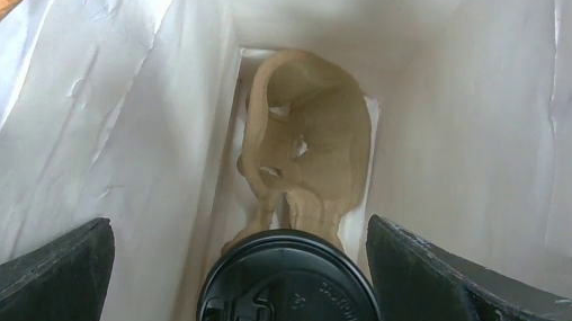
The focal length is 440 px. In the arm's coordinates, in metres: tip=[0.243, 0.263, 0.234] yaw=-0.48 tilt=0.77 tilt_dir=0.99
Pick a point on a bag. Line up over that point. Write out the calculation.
Bag: at (452, 2)
Going straight down, the gripper lands at: (218, 180)
Gap right in the picture ≈ 0.100 m
Gap up in the picture ≈ 0.088 m
Picture right, in the arm's axes = (cos(yaw), sin(yaw)) = (cos(-0.48), sin(-0.48)) = (0.887, -0.462)
Picture up, in the arm's axes = (-sin(yaw), cos(yaw)) = (0.462, 0.887)
Move = gap right * picture right + gap up * picture up = 0.100 * (0.887, -0.462) + 0.088 * (0.462, 0.887) = (0.129, 0.032) m
Target = tip + move = (0.243, 0.263) + (0.129, 0.032) = (0.372, 0.295) m
Length of the move = sqrt(0.129^2 + 0.032^2) = 0.133 m
Lined up before the move (within 0.02 m)? 0.133 >= 0.02, so no
